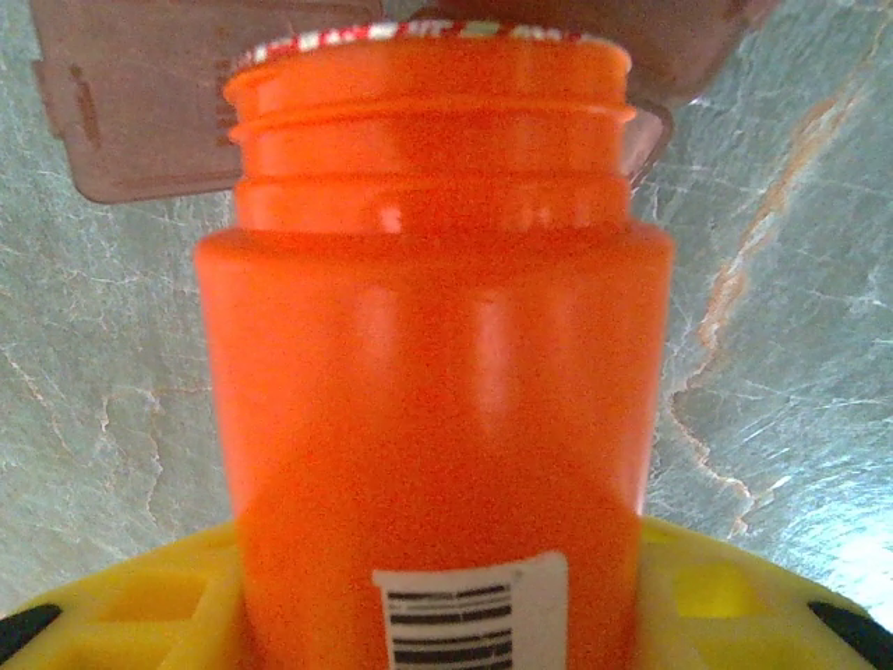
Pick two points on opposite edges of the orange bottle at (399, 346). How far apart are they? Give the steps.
Actual size: about 4.9 cm
Opposite edges: (209, 346), (660, 346)
Size in the image = 660 - 209 = 451 px
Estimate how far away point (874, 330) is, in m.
0.108
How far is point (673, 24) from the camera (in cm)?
8.1
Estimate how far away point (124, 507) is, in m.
0.248
